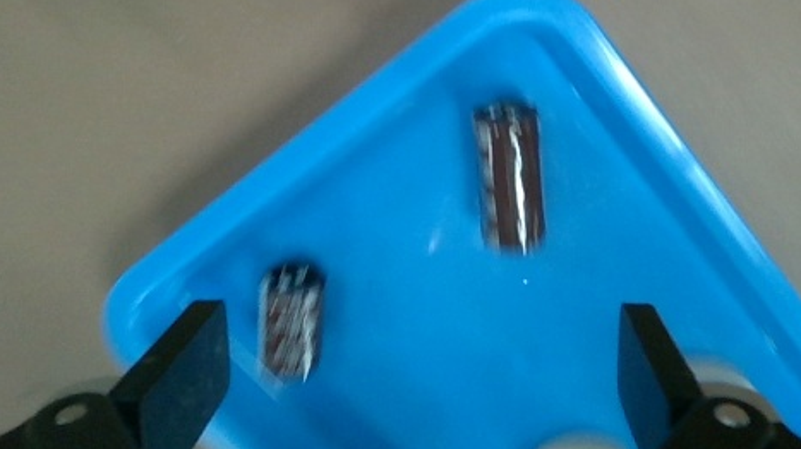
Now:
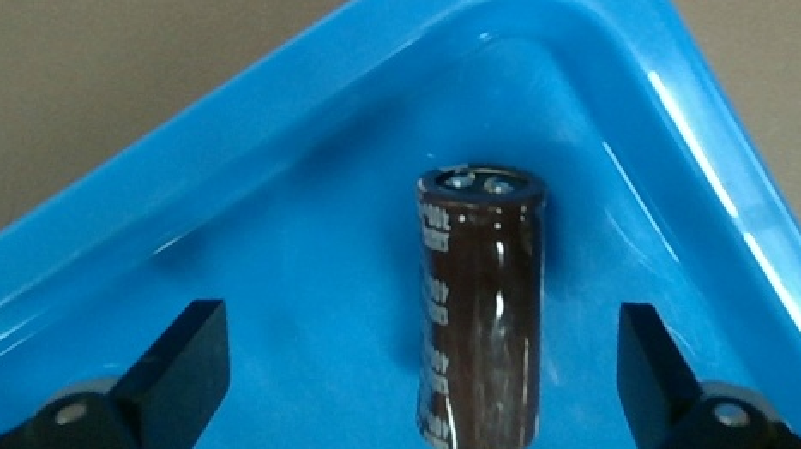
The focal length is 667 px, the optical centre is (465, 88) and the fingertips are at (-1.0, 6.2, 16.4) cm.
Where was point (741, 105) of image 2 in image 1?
[637, 65]
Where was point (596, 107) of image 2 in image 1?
[563, 69]
